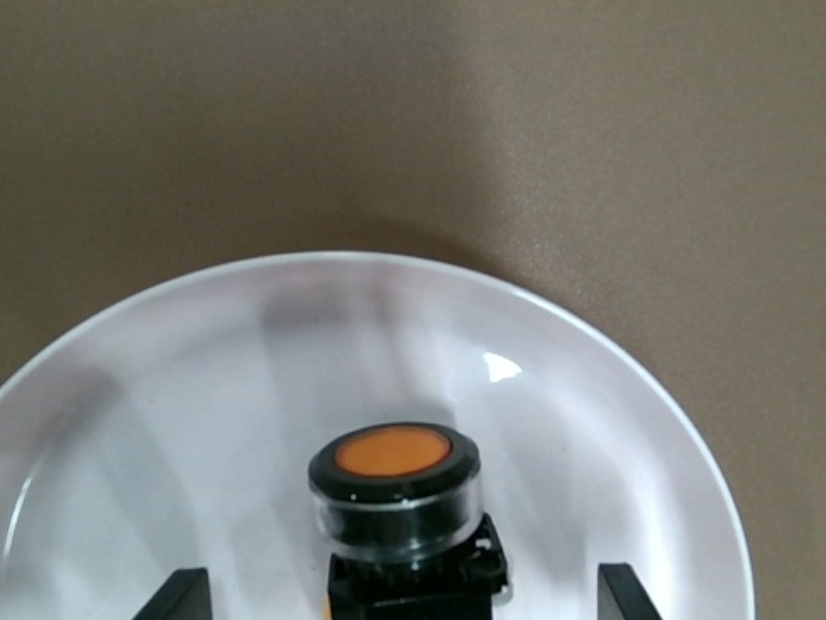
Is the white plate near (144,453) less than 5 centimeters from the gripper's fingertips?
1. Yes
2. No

2

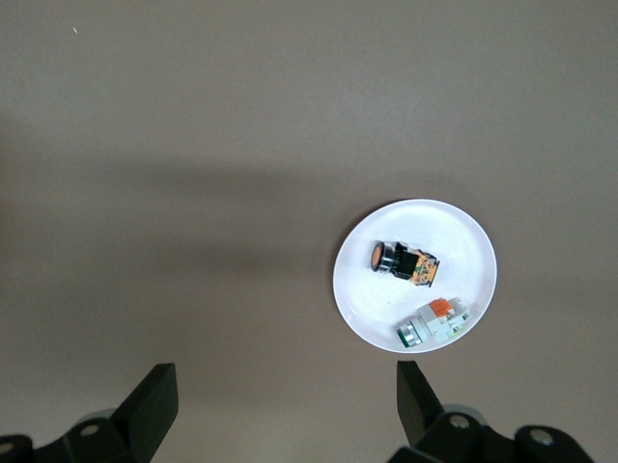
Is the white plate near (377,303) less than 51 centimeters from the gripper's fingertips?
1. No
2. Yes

2

